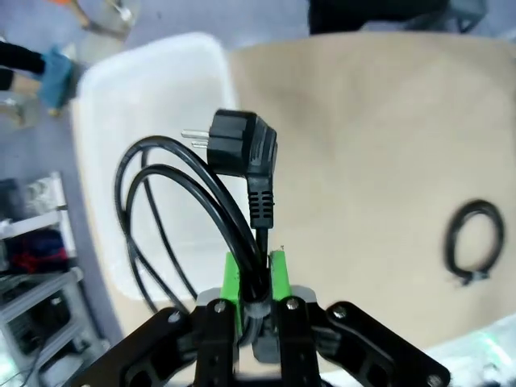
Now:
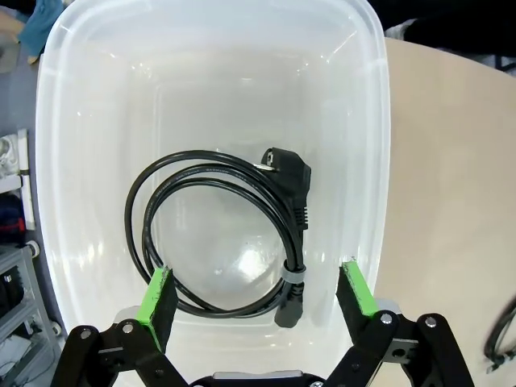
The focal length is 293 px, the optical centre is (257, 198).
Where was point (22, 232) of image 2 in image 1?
[64, 260]
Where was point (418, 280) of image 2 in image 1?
[337, 199]
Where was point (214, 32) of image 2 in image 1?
[163, 71]
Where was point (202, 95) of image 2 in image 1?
[167, 106]
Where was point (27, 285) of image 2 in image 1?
[74, 306]
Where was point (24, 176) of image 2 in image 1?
[62, 211]
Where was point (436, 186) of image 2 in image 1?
[329, 127]
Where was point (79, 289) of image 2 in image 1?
[108, 212]
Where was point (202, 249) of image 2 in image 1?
[181, 194]
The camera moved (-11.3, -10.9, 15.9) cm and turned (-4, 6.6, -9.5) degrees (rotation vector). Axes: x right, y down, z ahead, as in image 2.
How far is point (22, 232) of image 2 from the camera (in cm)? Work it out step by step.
Same point in image 1: (64, 260)
Lens distortion: too large to triangulate
Depth by eye: about 115.2 cm
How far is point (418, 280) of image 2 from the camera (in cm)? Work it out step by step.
Same point in image 1: (337, 199)
Lens distortion: too large to triangulate
Depth by eye: about 29.5 cm
